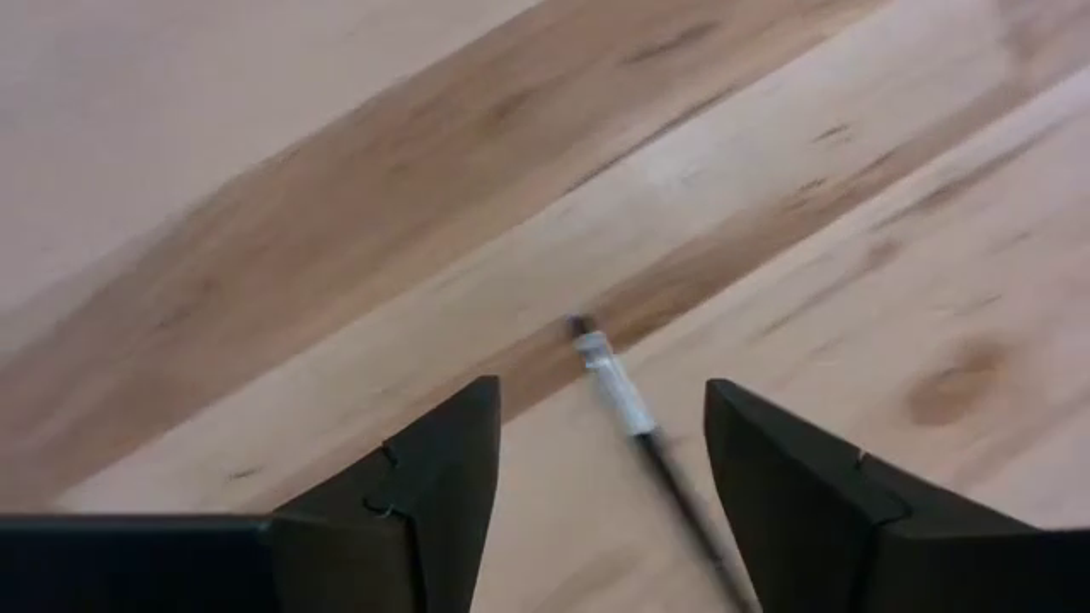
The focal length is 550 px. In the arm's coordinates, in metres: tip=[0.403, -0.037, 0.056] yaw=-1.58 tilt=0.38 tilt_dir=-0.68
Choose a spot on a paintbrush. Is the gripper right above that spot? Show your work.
Paintbrush: at (603, 365)
Spot straight below the gripper: (548, 373)
Gap right in the image ≈ 0.016 m
Gap up in the image ≈ 0.001 m
Image right, in the arm's axes = (cos(yaw), sin(yaw)) = (cos(-1.58), sin(-1.58)) = (-0.009, -1.000)
Image up, in the arm's axes = (-sin(yaw), cos(yaw)) = (1.000, -0.009)
Move = gap right * image right + gap up * image up = 0.016 * (-0.009, -1.000) + 0.001 * (1.000, -0.009) = (0.001, -0.016) m
Goal = tip + move = (0.403, -0.037) + (0.001, -0.016) = (0.404, -0.053) m
Distance to move = sqrt(0.001^2 + (-0.016)^2) = 0.016 m
Lined up (within 0.02 m)? 0.016 < 0.02, so yes
